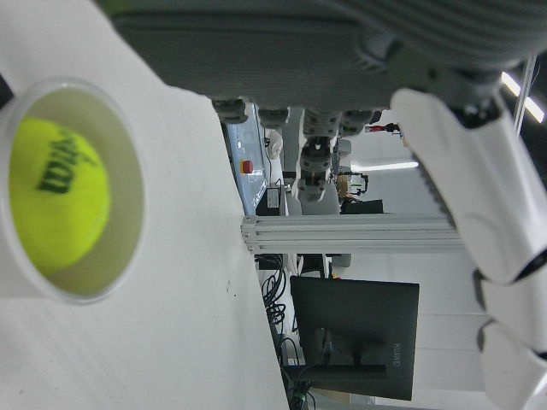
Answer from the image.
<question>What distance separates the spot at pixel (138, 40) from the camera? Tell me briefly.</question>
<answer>Roughly 8.6cm from the viewpoint.</answer>
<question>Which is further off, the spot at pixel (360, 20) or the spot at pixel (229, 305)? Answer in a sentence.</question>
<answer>The spot at pixel (229, 305) is the farther one.</answer>
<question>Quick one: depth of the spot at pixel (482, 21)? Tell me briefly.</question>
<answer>Roughly 6.2cm from the viewpoint.</answer>
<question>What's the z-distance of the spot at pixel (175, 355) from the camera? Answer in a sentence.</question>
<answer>That's 45.6cm.</answer>
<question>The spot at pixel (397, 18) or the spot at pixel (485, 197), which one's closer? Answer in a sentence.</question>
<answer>The closer one is the spot at pixel (397, 18).</answer>
